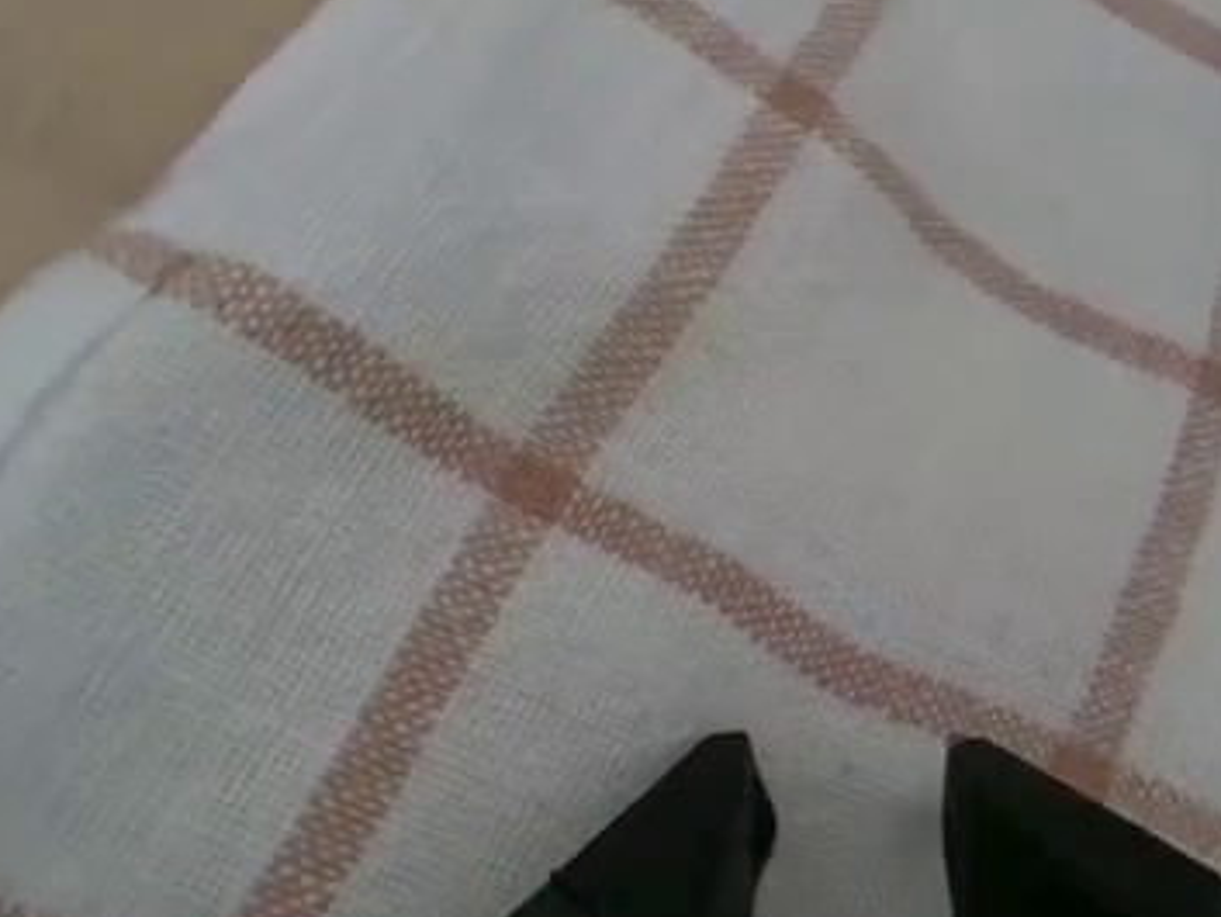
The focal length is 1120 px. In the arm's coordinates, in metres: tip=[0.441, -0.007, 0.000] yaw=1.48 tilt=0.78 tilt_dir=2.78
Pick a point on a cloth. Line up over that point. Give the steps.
Cloth: at (856, 365)
Spot straight below the gripper: (842, 810)
Error right in the image: about 0.002 m
Error up in the image: about 0.050 m
Image right, in the arm's axes = (cos(yaw), sin(yaw)) = (cos(1.48), sin(1.48)) = (0.091, 0.996)
Image up, in the arm's axes = (-sin(yaw), cos(yaw)) = (-0.996, 0.091)
Move = error right * image right + error up * image up = 0.002 * (0.091, 0.996) + 0.050 * (-0.996, 0.091) = (-0.050, 0.007) m
New position = tip + move = (0.441, -0.007) + (-0.050, 0.007) = (0.391, 0.000) m
Length of the move = sqrt((-0.050)^2 + 0.007^2) = 0.050 m
Lined up before the move (within 0.02 m)? 0.050 >= 0.02, so no
